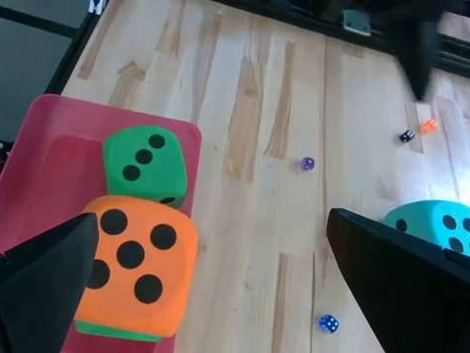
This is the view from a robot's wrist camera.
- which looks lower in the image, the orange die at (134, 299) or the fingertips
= The orange die at (134, 299)
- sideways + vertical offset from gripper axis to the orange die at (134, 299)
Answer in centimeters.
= left: 4.3; down: 7.8
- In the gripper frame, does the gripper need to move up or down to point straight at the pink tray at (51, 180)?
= down
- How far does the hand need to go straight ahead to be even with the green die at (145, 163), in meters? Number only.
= 0.199
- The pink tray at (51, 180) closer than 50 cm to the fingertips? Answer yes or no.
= Yes
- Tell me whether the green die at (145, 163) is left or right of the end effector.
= left
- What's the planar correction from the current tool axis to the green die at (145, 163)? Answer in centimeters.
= left: 5.4; down: 4.3
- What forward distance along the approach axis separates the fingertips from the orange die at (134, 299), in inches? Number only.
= 2.1
